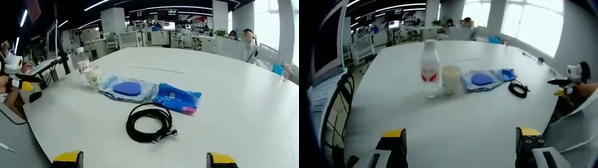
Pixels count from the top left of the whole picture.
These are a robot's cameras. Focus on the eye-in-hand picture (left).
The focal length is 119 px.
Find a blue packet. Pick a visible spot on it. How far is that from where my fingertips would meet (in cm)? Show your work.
Where the fingertips would meet: at (152, 150), depth ≈ 12.8 cm
Blue packet: at (178, 98), depth ≈ 34.3 cm
Forward = object depth - fingertip depth = 34.3 - 12.8 = 21.5 cm
Right of the fingertips ≈ 9.3 cm
Down from the fingertips ≈ -6.5 cm
Distance = √(forward² + right² + down²) = √(21.5² + 9.3² + (-6.5)²) = 24.3 cm
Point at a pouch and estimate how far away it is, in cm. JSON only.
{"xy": [127, 89], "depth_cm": 41.1}
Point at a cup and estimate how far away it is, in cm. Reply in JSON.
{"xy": [93, 75], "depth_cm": 43.5}
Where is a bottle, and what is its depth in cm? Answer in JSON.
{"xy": [81, 59], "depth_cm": 43.2}
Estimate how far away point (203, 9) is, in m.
3.63
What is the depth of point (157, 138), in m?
0.22
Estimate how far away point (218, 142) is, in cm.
21.2
